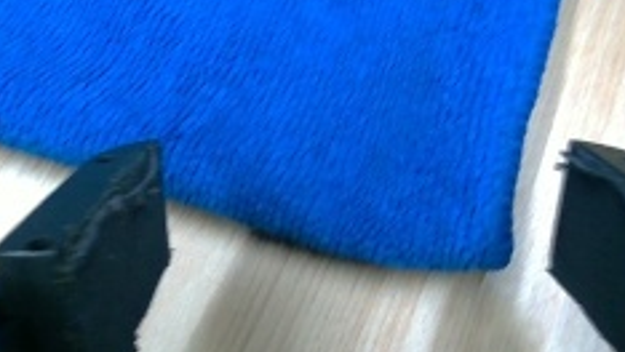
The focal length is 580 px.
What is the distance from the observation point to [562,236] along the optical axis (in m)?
0.093

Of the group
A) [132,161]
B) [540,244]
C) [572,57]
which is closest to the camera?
[132,161]

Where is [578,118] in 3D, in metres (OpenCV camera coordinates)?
(0.061, -0.013, 0.132)

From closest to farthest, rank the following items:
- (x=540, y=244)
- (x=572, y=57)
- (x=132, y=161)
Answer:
(x=132, y=161), (x=540, y=244), (x=572, y=57)

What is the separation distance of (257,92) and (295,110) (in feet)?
0.033

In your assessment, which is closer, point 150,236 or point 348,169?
point 150,236

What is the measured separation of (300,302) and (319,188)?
0.025 m

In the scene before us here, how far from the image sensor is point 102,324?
7.7 cm

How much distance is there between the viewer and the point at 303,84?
13.7cm

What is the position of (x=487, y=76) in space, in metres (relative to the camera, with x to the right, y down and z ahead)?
(0.042, -0.024, 0.138)

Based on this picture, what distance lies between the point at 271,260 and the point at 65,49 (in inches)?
2.91

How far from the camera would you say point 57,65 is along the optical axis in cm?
13.9

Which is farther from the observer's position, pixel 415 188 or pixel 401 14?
pixel 401 14

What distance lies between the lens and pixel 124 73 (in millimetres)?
138

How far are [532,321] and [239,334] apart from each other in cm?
5.8

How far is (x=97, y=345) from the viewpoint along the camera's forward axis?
7.5cm

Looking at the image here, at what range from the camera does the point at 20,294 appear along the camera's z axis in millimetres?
71

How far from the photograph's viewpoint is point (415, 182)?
12.5cm

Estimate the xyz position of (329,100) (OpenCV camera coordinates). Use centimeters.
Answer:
(0.4, -1.8, 13.5)

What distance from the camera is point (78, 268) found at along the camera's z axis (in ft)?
0.233

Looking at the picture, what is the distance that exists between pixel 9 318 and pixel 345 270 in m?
0.064

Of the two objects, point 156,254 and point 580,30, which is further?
point 580,30
